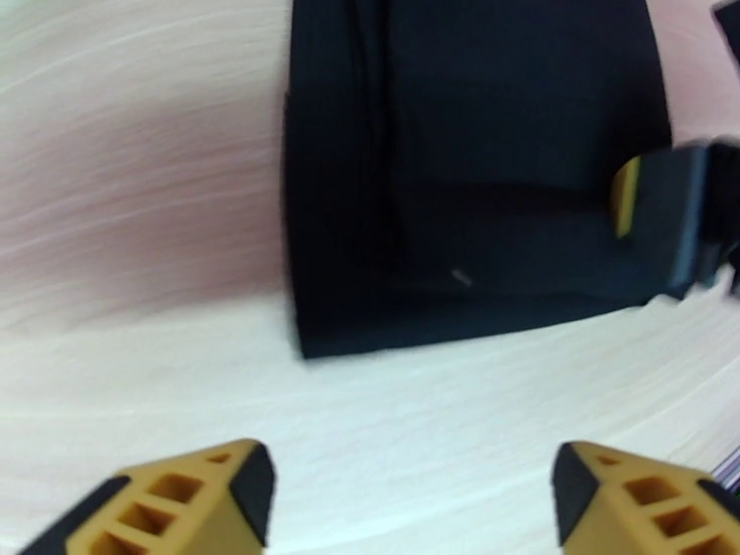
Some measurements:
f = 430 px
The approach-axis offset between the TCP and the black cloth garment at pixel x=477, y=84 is 5.6 in.
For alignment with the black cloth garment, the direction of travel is right.
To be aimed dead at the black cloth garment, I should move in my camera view up.
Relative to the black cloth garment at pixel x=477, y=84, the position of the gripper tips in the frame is lower.
